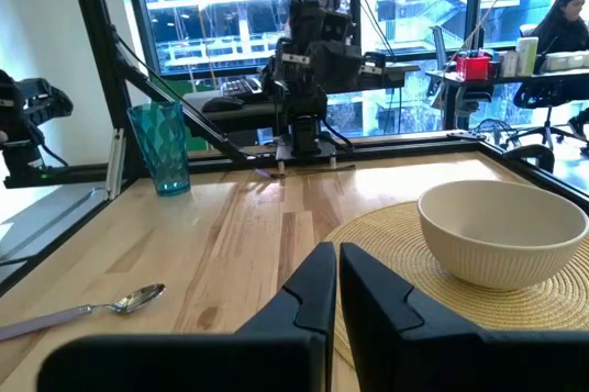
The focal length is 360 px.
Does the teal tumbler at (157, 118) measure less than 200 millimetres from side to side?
Yes
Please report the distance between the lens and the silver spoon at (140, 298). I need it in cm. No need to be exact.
Around 38 centimetres
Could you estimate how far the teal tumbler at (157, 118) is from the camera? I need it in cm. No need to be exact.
Around 60 centimetres
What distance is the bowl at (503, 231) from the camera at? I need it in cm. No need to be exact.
Around 40 centimetres
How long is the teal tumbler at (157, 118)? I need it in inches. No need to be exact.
Around 6 inches
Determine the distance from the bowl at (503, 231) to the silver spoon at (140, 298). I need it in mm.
Around 405 millimetres
